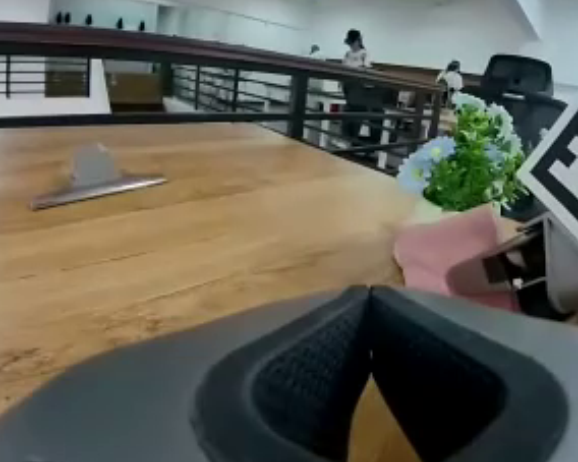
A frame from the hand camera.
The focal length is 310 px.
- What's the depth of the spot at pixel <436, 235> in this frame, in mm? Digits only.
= 260
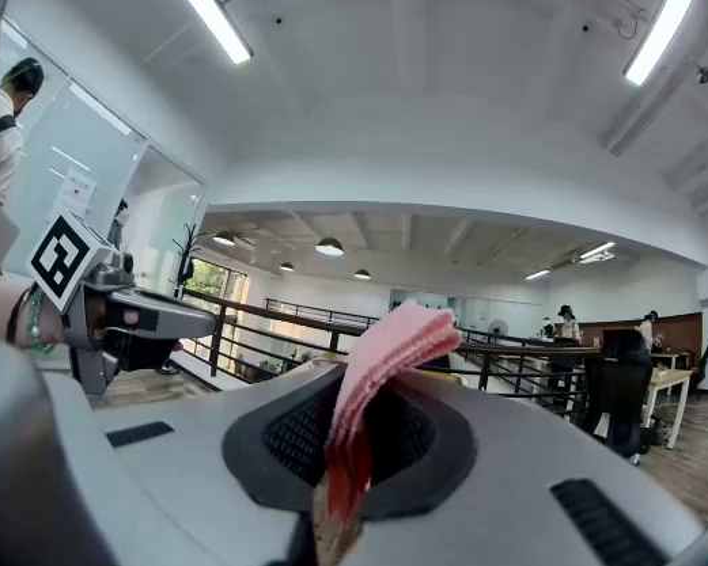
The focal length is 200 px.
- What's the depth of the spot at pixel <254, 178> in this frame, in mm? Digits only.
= 2251
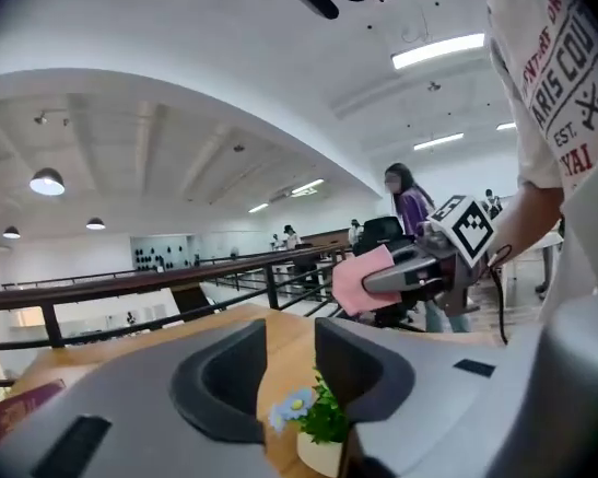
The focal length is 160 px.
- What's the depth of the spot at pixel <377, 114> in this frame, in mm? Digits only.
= 2850
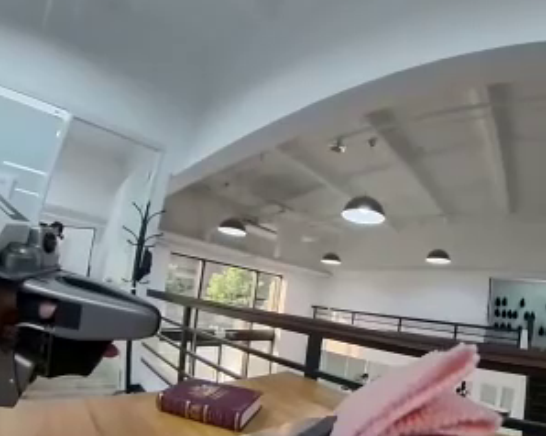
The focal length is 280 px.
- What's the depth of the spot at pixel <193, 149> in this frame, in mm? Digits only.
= 2799
